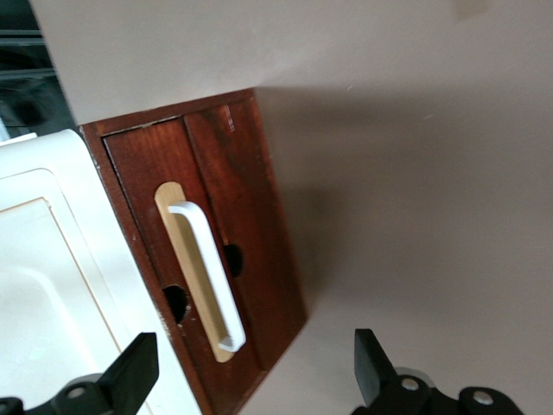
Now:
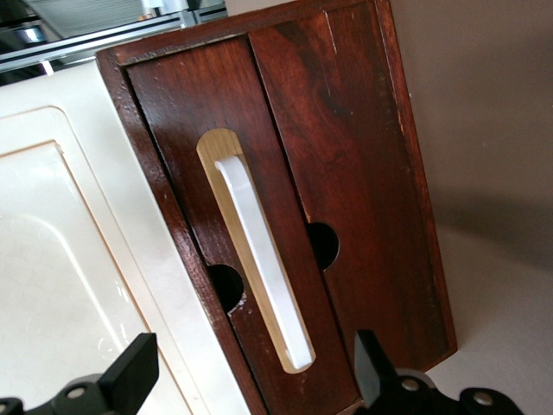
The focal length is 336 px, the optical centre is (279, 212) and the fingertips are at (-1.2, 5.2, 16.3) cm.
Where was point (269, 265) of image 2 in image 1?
[218, 277]
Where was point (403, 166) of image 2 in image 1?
[271, 201]
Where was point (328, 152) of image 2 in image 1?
[233, 195]
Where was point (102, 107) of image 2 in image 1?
[85, 168]
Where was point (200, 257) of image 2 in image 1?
[158, 282]
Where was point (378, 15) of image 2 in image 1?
[251, 108]
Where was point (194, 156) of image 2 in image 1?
[153, 204]
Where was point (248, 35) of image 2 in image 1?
[183, 117]
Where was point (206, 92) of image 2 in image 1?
[158, 156]
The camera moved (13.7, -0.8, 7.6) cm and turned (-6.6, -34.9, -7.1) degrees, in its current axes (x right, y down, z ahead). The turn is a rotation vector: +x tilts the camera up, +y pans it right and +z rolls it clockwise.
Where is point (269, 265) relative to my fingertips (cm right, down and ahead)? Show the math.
In image 1: (218, 277)
Lens distortion: small
With the camera's turn undone = (218, 277) rotated by (6.6, 34.9, 7.1) degrees = (426, 245)
Shift in x = 426 - 269 = 157 px
Pixels from centre = 426 - 279 = 147 px
Depth = (focal length × move right - pixels from centre × move ahead) / shift = (336 × 13.7 - 147 × 7.6) / 157 = (4603.2 - 1117.2) / 157 = 3486 / 157 = 22.2 cm
Right of the camera = (x - centre x) × depth / focal length = (269 - 279) × 22.2 / 336 = -0.7 cm
Down from the camera = (y - centre y) × depth / focal length = (265 - 212) × 22.2 / 336 = 3.5 cm
Offset = (right, down, depth) - fingertips = (-0.7, 3.5, 22.2) - (-1.2, 5.2, 16.3) = (0.5, -1.7, 5.9) cm
Between the fingers? no
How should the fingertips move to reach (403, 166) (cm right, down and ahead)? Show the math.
In image 1: (271, 201)
Lens distortion: small
With the camera's turn undone = (271, 201) rotated by (6.6, 34.9, 7.1) degrees = (507, 168)
Shift in x = 507 - 403 = 104 px
Pixels from centre = 507 - 279 = 228 px
Depth = (focal length × move right - pixels from centre × move ahead) / shift = (336 × 13.7 - 228 × 7.6) / 104 = (4603.2 - 1732.8) / 104 = 2870.4 / 104 = 27.6 cm
Right of the camera = (x - centre x) × depth / focal length = (403 - 279) × 27.6 / 336 = 10.2 cm
Down from the camera = (y - centre y) × depth / focal length = (166 - 212) × 27.6 / 336 = -3.8 cm
Offset = (right, down, depth) - fingertips = (10.2, -3.8, 27.6) - (-1.2, 5.2, 16.3) = (11.4, -9.0, 11.3) cm
Between the fingers? no
